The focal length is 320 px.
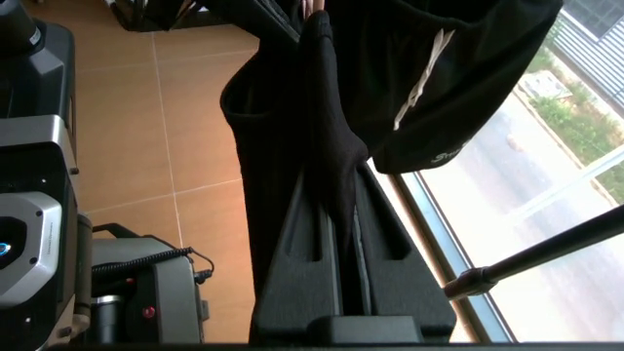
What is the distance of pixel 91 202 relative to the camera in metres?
1.275

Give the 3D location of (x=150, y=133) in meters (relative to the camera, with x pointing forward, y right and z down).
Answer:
(1.488, -0.753, -0.206)

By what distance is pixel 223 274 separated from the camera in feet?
3.953

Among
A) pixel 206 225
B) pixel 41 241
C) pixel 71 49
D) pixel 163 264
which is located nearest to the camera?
pixel 41 241

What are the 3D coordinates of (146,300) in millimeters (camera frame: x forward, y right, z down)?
(883, -459, 351)

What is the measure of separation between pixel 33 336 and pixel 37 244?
4.13 inches

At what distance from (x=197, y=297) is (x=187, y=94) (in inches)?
43.73

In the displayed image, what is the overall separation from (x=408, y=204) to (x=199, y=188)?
0.939 m

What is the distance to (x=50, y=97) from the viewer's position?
18.76 inches

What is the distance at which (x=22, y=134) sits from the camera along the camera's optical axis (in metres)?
0.437

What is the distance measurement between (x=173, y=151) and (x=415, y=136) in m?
1.177

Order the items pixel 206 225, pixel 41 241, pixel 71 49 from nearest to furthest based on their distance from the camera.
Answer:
pixel 41 241
pixel 71 49
pixel 206 225

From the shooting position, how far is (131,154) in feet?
4.643

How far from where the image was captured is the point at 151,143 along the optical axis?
1.457 meters

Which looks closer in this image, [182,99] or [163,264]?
[163,264]

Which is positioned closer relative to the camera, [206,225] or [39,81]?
[39,81]

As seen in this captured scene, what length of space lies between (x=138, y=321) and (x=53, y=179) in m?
0.596

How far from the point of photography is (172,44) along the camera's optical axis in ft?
5.974

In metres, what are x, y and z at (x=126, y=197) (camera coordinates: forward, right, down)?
(1.306, -0.764, 0.087)

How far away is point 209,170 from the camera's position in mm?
1427

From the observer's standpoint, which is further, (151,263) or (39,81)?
(151,263)

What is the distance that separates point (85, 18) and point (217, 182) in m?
1.418

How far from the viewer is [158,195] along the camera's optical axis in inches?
52.50
